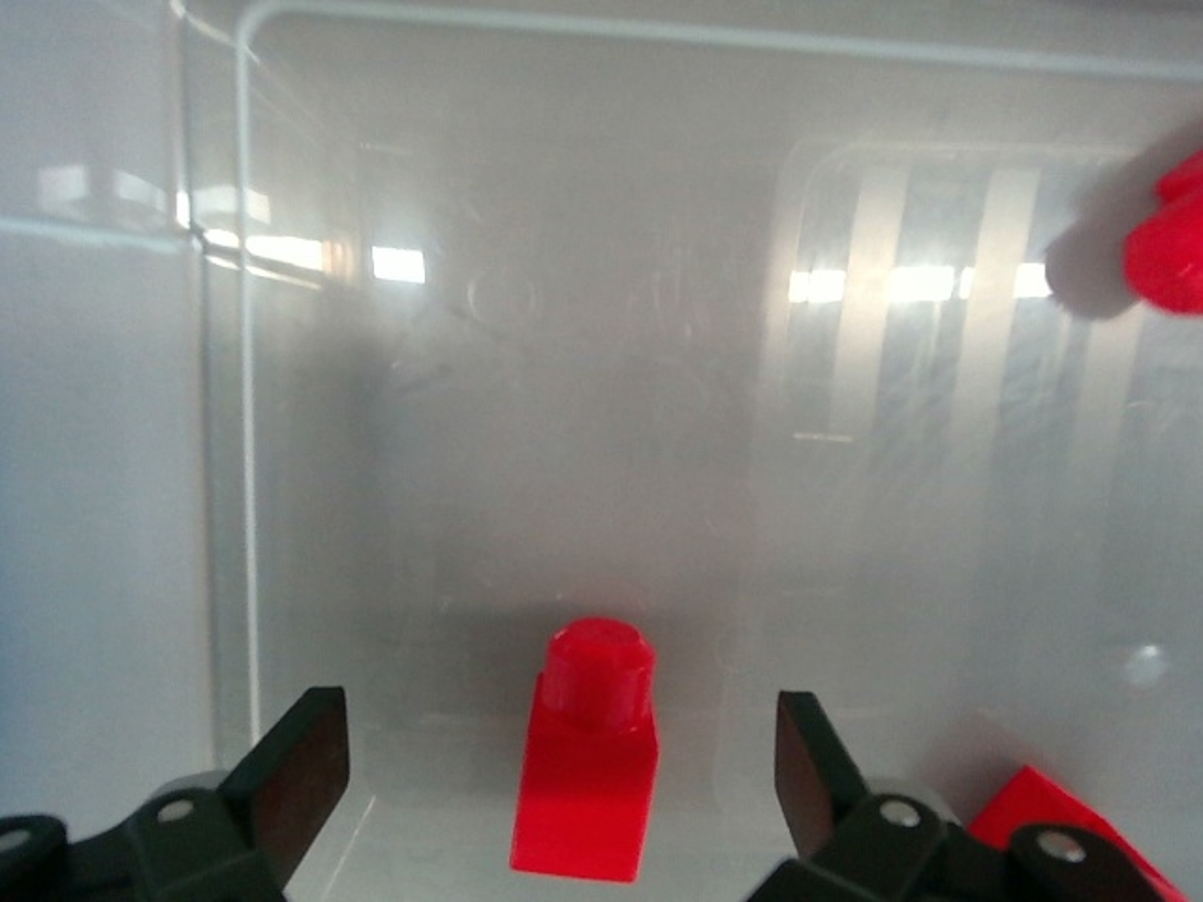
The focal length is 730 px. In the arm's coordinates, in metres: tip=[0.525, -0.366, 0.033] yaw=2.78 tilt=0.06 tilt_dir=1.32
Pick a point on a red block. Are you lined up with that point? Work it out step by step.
Red block: pixel (587, 763)
Going straight down, the gripper lands at: (562, 729)
Error right in the image ≈ 0.006 m
Error up in the image ≈ -0.007 m
Image right, in the arm's axes = (cos(yaw), sin(yaw)) = (cos(2.78), sin(2.78)) = (-0.935, 0.354)
Image up, in the arm's axes = (-sin(yaw), cos(yaw)) = (-0.354, -0.935)
Move = error right * image right + error up * image up = 0.006 * (-0.935, 0.354) + (-0.007) * (-0.354, -0.935) = (-0.003, 0.009) m
New position = tip + move = (0.525, -0.366) + (-0.003, 0.009) = (0.522, -0.357) m
Length of the move = sqrt((-0.003)^2 + 0.009^2) = 0.009 m
Lined up (within 0.02 m)? 0.009 < 0.02, so yes
